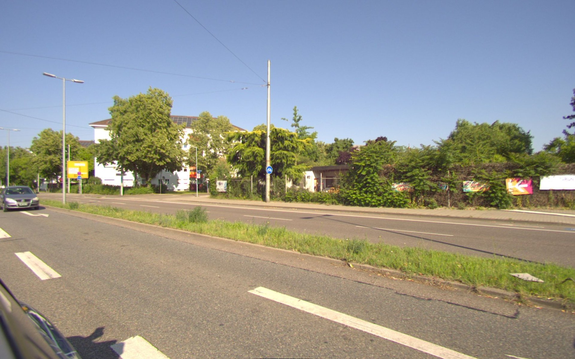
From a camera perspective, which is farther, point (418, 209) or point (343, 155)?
point (343, 155)

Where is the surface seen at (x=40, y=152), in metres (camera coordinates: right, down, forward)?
(-52.51, -5.47, 64.74)

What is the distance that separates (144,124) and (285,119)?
67.7 ft

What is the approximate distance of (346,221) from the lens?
37.8ft

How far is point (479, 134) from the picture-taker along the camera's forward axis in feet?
114

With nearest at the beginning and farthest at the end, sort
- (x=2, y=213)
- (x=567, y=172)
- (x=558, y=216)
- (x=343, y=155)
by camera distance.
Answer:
(x=558, y=216), (x=567, y=172), (x=2, y=213), (x=343, y=155)

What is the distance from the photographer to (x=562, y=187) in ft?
49.2

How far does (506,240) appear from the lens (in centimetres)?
745

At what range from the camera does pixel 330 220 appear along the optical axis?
1192cm

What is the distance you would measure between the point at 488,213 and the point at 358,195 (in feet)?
22.4

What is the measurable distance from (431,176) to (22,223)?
63.3 ft

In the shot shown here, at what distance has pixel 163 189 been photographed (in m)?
47.9

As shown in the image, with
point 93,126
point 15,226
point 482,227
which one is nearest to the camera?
point 482,227

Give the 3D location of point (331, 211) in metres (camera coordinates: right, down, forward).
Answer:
(2.87, 1.87, 17.66)

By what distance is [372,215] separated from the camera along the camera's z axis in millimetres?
13929

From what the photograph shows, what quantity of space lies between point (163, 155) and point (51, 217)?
29.6 meters

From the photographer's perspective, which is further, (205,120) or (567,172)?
(205,120)

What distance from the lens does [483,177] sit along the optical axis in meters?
16.0

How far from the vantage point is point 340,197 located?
19723 millimetres

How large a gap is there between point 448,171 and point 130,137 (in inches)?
1513

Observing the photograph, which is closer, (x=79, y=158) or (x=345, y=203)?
(x=345, y=203)

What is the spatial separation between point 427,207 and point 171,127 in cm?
3845

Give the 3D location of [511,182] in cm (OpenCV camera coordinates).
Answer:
(1179, 20, 1539)
